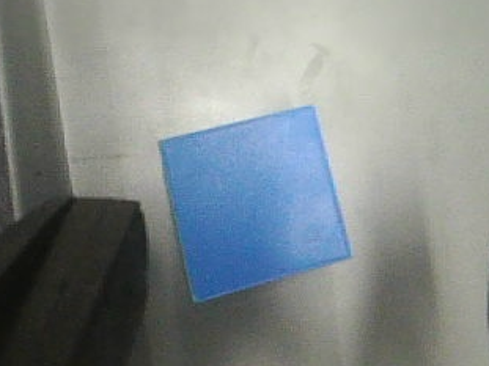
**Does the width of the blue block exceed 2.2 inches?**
no

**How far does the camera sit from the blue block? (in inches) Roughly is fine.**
7 inches

